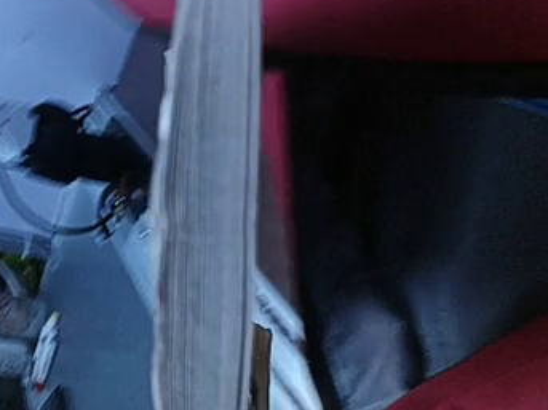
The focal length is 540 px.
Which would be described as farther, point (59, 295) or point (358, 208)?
point (59, 295)

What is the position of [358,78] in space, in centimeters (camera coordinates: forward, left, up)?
(34.1, -5.6, 8.0)

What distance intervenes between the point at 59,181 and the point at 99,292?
0.523 feet

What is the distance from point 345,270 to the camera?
0.31 m

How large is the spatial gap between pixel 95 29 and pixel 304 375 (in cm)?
63.4

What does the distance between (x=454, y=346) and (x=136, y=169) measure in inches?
18.23

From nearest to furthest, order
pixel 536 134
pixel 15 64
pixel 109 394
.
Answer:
pixel 536 134 < pixel 109 394 < pixel 15 64

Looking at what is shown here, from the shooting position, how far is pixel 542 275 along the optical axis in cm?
23.5

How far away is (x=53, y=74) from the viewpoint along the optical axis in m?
0.77

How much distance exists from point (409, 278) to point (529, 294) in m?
0.07

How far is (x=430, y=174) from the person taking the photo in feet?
0.97

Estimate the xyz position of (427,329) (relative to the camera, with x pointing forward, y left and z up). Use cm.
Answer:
(27.6, -8.2, -6.6)

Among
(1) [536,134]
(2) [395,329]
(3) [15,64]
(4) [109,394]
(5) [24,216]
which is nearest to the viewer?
(1) [536,134]

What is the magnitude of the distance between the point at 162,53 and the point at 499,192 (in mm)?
484

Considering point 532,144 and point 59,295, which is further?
point 59,295

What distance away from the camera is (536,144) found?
24.7cm

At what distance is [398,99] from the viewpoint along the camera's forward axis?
32.0 cm

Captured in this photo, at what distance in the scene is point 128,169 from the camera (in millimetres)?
637

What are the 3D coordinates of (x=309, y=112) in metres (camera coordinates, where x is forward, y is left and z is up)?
(0.338, -0.022, 0.058)

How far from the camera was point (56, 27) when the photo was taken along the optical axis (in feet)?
2.42

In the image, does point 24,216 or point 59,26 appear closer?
point 59,26

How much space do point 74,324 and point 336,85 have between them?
568 mm

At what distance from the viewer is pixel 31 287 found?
903mm
